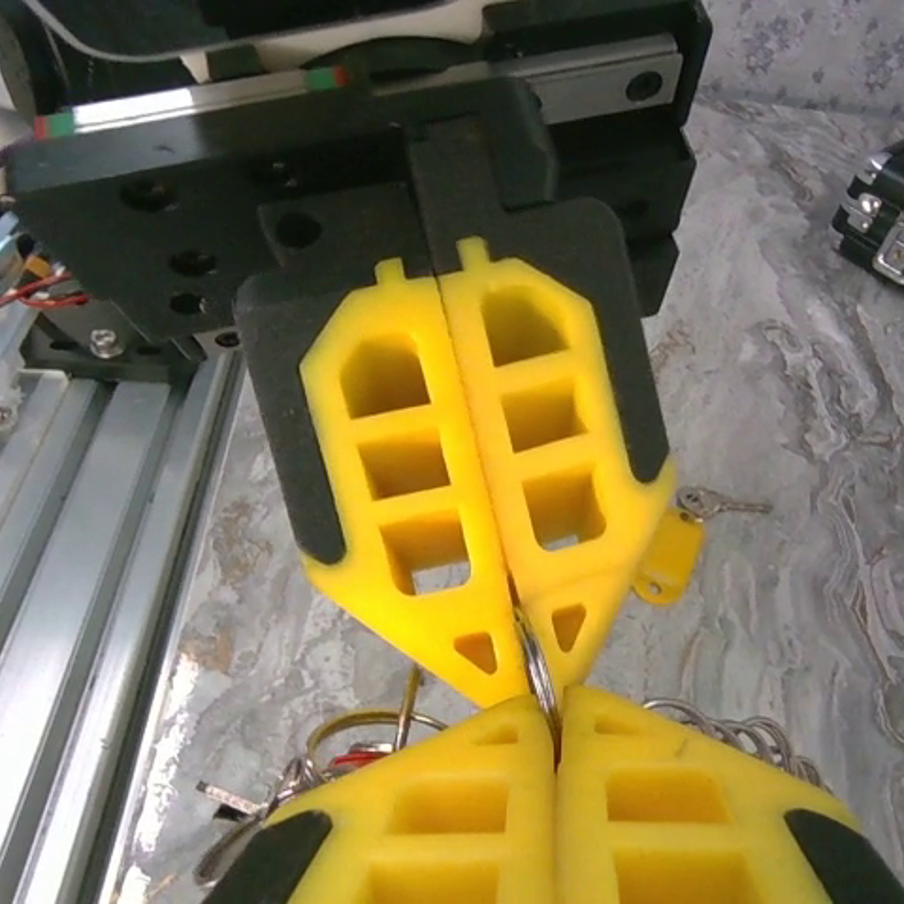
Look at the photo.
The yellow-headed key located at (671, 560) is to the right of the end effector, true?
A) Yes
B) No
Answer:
A
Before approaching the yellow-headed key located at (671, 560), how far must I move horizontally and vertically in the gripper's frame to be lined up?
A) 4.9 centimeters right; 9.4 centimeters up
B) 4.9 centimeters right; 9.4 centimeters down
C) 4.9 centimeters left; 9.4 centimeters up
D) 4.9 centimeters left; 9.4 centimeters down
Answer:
B
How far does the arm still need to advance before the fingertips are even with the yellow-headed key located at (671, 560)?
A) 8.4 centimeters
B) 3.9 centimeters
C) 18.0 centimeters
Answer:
C
